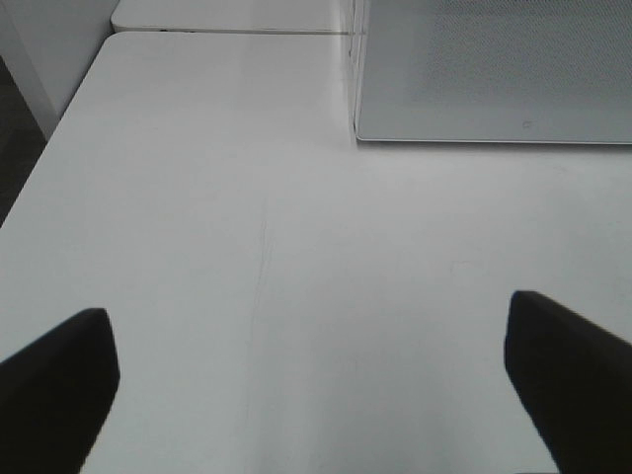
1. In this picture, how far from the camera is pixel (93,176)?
Close to 0.508 m.
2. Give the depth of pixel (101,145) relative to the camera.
Around 0.540 m.
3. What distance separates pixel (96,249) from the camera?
It's about 0.446 m away.
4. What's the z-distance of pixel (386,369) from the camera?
About 0.370 m.
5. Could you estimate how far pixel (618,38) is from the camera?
It's roughly 0.427 m from the lens.
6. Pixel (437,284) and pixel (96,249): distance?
My estimate is 0.307 m.
